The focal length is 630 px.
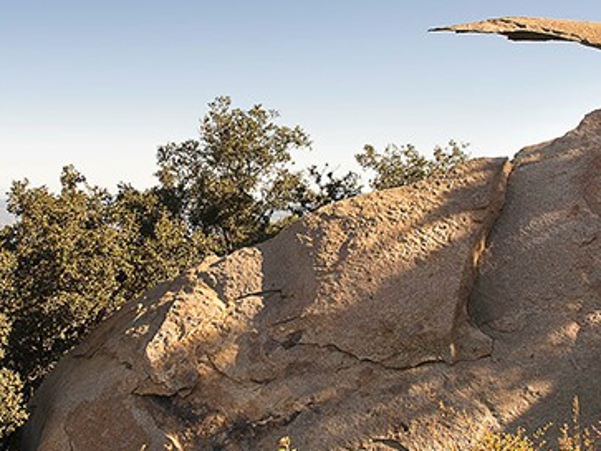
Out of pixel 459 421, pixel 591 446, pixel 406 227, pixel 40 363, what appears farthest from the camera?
pixel 40 363

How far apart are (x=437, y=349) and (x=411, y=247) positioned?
1.71 metres

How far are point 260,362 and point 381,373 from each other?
199cm

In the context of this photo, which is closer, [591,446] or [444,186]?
[591,446]

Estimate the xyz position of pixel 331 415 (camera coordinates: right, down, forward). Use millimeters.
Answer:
(444, 2851, 9835)

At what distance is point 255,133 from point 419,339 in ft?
48.7

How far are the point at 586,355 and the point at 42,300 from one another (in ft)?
39.2

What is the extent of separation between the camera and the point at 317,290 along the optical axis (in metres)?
10.9

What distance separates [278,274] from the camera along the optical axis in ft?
37.7

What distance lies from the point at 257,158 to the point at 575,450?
17.6m

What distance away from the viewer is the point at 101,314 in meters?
16.4

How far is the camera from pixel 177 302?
11.4 m

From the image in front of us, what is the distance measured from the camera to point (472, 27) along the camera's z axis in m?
13.5

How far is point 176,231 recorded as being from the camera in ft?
66.4

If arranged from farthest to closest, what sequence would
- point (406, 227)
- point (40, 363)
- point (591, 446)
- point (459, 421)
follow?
point (40, 363) → point (406, 227) → point (459, 421) → point (591, 446)

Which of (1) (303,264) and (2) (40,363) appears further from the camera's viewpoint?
(2) (40,363)

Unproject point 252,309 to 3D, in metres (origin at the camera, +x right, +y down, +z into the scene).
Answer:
(-0.88, 1.46, 11.22)

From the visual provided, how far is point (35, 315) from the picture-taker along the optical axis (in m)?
15.3

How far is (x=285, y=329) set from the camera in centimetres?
1084

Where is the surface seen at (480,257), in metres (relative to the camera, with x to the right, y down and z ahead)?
(3.06, 0.53, 11.19)

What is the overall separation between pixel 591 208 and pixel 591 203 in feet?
0.34

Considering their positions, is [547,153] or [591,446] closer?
[591,446]

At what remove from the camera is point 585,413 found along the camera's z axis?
939 centimetres
